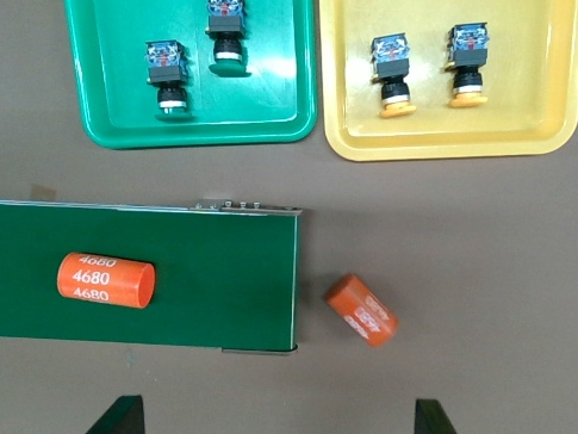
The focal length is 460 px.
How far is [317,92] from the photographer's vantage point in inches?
19.78

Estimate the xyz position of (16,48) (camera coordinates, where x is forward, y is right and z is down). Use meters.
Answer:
(0.527, -0.297, -0.183)

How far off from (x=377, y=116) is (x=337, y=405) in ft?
1.189

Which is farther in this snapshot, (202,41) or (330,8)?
(202,41)

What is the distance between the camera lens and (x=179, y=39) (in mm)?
511

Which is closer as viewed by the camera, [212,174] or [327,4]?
[327,4]

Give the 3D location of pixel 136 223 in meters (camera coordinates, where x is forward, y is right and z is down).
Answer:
(0.479, -0.155, 0.007)

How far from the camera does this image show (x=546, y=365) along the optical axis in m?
0.546

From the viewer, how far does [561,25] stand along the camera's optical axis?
46.4cm

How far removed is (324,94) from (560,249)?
326 millimetres

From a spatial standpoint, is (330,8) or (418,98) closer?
(330,8)

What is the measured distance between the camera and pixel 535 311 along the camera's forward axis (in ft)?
1.751

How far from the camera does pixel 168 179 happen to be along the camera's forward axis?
21.33 inches

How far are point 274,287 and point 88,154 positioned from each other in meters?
0.265

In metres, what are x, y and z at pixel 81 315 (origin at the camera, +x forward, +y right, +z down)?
(0.501, -0.222, 0.106)

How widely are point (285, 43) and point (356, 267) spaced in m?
0.262

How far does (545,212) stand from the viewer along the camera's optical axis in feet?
1.679

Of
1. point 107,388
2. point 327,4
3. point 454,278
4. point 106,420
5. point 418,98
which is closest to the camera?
point 106,420

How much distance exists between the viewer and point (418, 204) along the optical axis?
1.714 feet

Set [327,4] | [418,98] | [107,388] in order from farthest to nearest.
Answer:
1. [107,388]
2. [418,98]
3. [327,4]

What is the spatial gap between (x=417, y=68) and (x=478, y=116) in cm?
8.5

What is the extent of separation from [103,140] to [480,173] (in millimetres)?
418

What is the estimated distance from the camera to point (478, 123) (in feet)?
1.642
